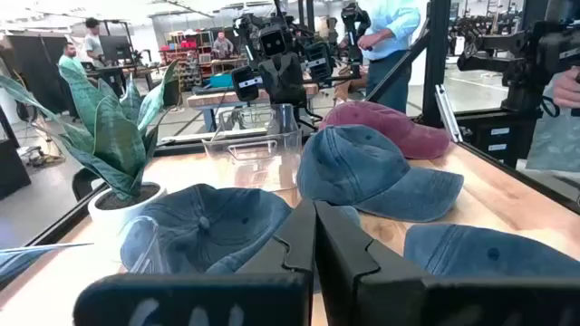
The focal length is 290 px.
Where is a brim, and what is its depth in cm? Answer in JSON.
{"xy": [423, 145], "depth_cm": 58.8}
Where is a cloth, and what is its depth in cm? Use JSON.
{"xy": [458, 250], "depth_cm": 26.3}
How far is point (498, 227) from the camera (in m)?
0.356
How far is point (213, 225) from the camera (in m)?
0.377
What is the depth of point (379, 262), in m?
0.063
